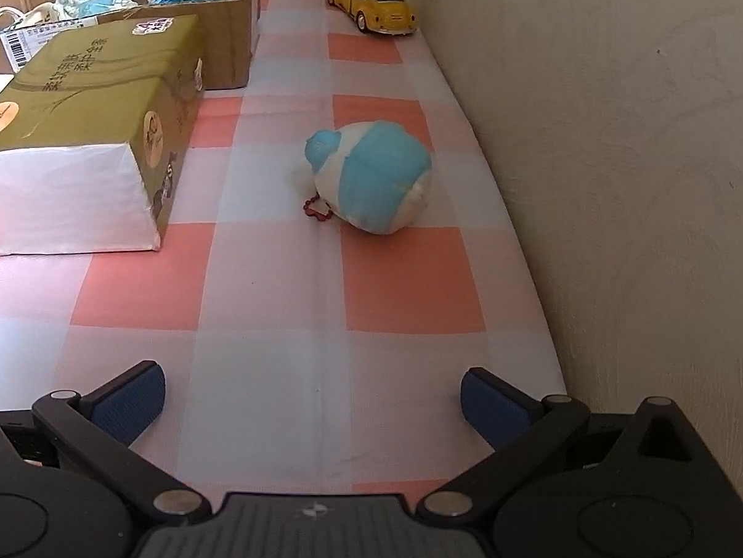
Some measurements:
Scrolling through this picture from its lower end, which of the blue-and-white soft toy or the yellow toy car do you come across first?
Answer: the blue-and-white soft toy
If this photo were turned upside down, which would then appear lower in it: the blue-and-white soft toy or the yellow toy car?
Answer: the yellow toy car
